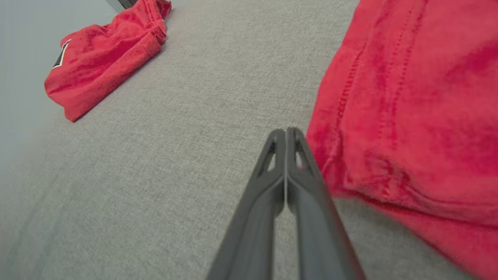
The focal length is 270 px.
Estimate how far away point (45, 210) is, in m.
0.237
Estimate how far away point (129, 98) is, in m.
0.289
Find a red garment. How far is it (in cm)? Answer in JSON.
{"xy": [106, 50], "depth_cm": 34.3}
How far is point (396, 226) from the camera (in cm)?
11.1
